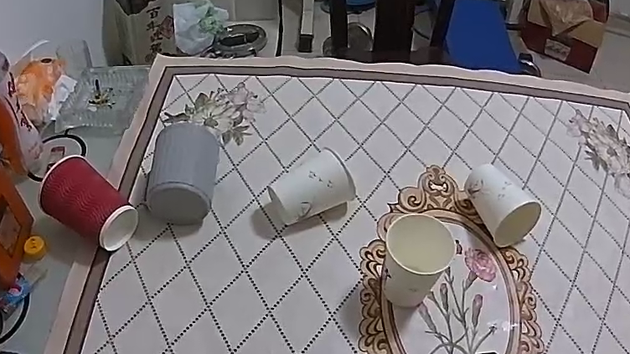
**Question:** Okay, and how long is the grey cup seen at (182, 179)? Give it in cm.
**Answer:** 12.5 centimetres.

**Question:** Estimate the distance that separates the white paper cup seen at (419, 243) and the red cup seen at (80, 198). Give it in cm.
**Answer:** 38.7 centimetres.

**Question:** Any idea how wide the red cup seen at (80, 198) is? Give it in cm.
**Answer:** 7.4 centimetres.

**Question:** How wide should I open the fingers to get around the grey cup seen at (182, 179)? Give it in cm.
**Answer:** 7.8 centimetres.

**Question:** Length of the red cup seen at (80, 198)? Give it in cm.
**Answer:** 13.1 centimetres.

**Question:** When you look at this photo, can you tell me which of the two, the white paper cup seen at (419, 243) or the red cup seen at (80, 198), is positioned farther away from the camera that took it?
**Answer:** The red cup.

